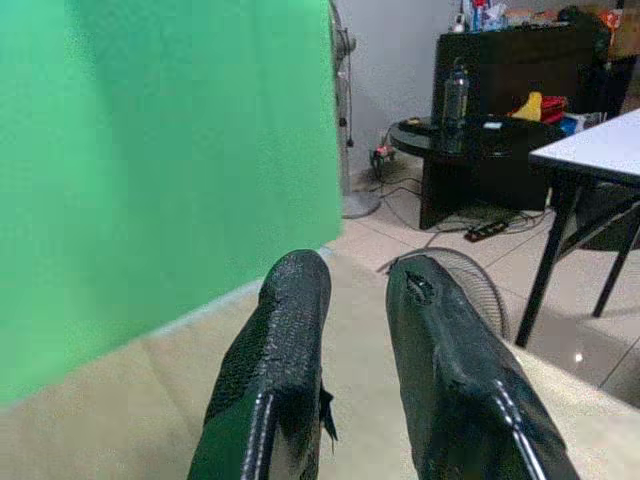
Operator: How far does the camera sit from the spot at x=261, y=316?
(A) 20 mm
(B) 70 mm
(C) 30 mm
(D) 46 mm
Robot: B
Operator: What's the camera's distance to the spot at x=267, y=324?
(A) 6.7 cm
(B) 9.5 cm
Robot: A
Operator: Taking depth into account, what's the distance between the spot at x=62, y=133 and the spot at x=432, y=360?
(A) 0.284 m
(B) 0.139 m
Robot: A
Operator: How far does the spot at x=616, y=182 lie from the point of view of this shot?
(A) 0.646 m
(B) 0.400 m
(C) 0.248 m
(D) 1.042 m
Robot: A
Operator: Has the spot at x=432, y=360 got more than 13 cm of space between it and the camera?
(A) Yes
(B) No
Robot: B
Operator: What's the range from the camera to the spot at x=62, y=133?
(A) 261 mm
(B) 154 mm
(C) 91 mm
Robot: A
